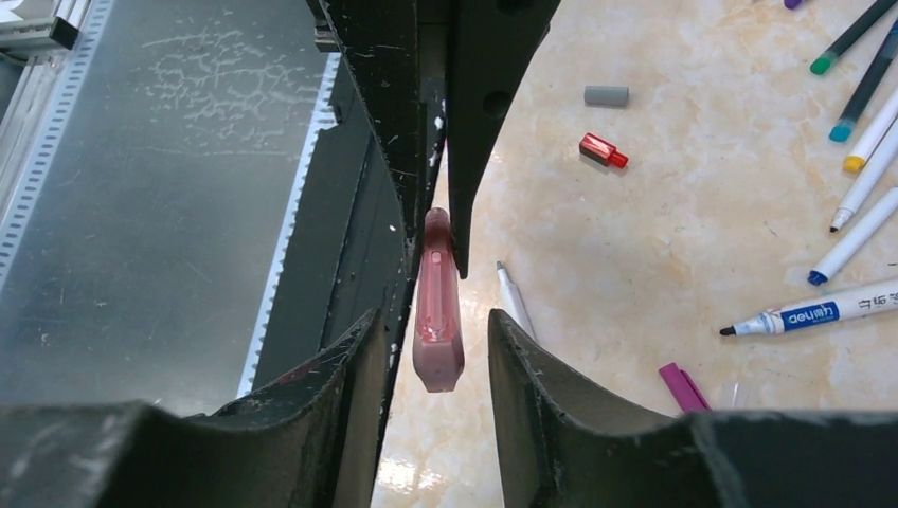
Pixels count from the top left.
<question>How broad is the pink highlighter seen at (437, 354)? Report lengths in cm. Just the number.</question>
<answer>1.2</answer>
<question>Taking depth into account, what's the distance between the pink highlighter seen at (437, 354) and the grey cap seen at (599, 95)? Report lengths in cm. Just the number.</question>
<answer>27.9</answer>
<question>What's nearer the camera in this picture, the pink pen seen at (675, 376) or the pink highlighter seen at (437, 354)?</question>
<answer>pink highlighter</answer>
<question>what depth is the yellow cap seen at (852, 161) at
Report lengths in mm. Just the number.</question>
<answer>272</answer>
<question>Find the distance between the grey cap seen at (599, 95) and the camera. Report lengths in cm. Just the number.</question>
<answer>33.4</answer>
